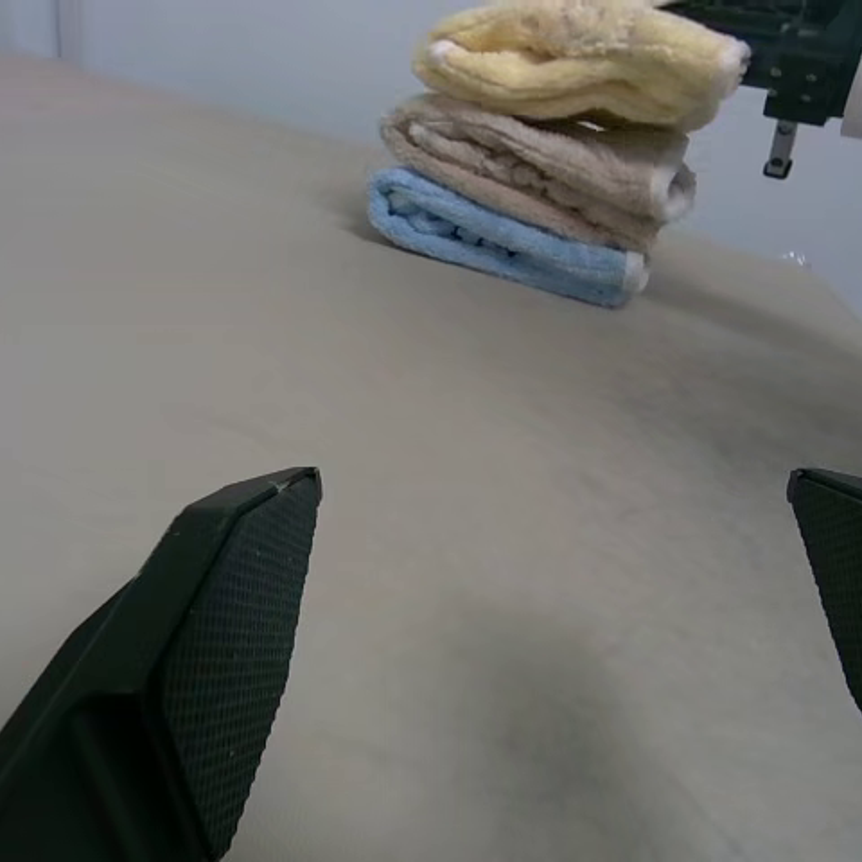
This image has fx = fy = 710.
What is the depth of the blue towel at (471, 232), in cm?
36.4
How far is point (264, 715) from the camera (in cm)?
8.1
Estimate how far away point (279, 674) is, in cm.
8.6
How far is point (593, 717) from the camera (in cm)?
13.1
